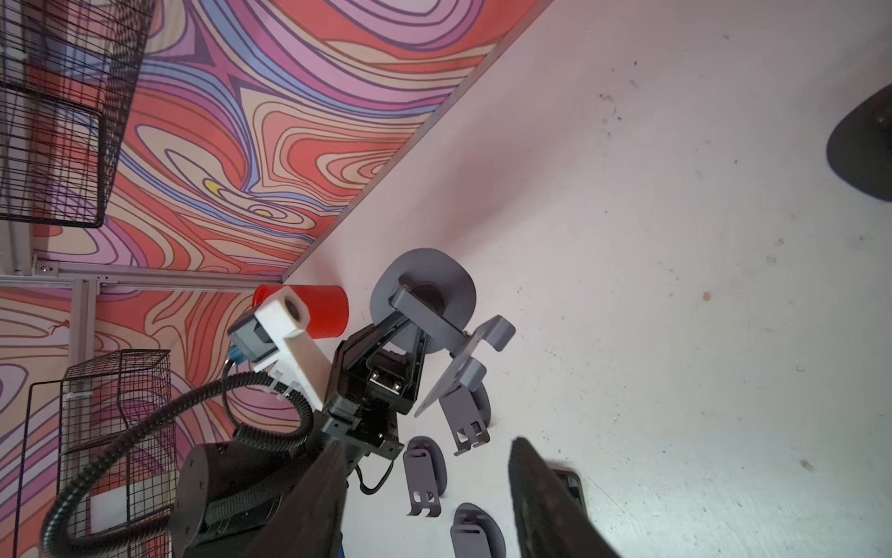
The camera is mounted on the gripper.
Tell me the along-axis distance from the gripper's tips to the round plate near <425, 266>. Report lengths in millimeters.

167 millimetres more.

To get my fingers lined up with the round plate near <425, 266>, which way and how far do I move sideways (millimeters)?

Approximately 6 millimetres left.

